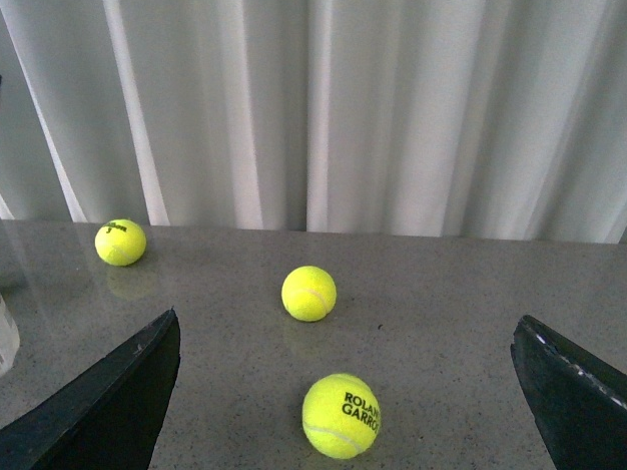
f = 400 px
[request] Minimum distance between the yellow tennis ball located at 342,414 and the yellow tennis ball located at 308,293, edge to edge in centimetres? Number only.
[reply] 12.6
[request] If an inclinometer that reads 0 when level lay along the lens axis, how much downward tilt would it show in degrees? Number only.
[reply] 29
